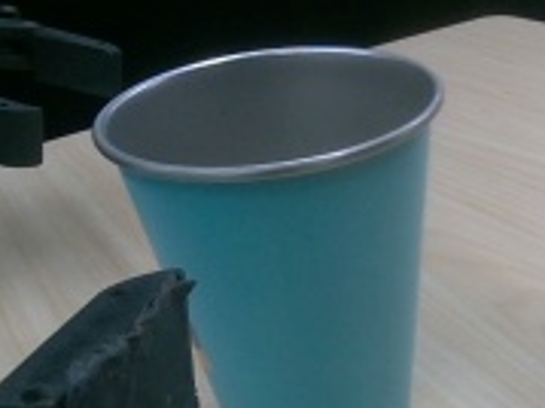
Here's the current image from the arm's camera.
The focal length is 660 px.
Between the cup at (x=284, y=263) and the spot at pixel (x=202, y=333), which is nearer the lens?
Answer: The cup at (x=284, y=263)
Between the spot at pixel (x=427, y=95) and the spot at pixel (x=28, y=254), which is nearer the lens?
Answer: The spot at pixel (x=427, y=95)
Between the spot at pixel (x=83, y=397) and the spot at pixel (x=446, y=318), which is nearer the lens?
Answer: The spot at pixel (x=83, y=397)
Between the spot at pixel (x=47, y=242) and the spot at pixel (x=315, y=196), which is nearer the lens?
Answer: The spot at pixel (x=315, y=196)
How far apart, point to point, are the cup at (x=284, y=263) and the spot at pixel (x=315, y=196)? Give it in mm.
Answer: 19 mm
